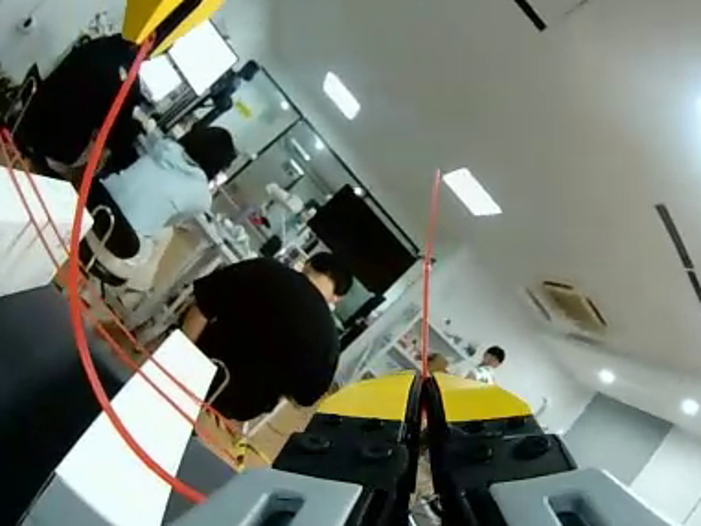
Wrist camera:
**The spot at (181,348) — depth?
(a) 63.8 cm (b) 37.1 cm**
(b) 37.1 cm

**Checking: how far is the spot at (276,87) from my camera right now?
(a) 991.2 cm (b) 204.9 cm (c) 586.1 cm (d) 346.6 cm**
(c) 586.1 cm

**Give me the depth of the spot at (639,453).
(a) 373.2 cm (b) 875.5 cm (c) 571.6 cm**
(a) 373.2 cm

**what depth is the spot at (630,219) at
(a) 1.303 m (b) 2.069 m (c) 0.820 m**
(b) 2.069 m

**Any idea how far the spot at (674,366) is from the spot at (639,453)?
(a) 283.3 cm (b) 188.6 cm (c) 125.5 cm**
(b) 188.6 cm

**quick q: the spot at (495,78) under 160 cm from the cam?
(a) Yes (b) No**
(b) No

